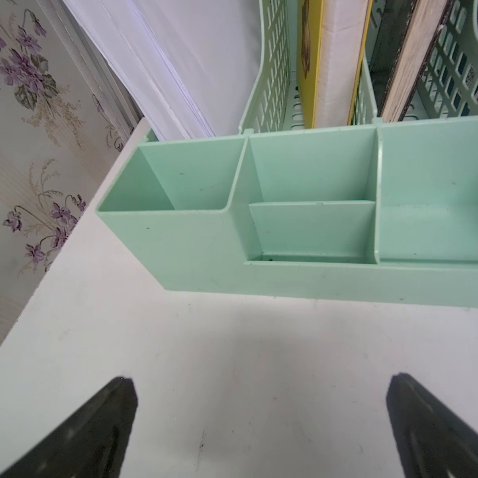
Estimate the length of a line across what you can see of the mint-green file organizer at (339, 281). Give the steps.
True size ≈ 10.3 cm
Edge pixels: (373, 126), (373, 301)
Apparent size = 301 - 126 = 175 px
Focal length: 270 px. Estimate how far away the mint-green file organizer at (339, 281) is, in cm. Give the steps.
Depth = focal length × true size / apparent size = 270 × 10.3 / 175 = 15.9 cm
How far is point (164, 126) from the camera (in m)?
0.201
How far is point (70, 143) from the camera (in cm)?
35.8
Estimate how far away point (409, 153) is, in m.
0.161
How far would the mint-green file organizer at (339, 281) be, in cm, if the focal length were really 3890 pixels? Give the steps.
Depth = focal length × true size / apparent size = 3890 × 10.3 / 175 = 229.0 cm
